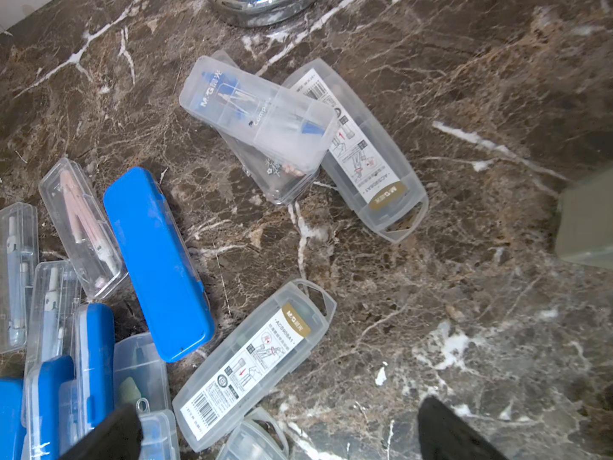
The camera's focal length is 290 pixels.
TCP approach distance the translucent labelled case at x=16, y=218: 9 inches.
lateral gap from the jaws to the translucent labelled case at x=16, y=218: 11 inches to the left.
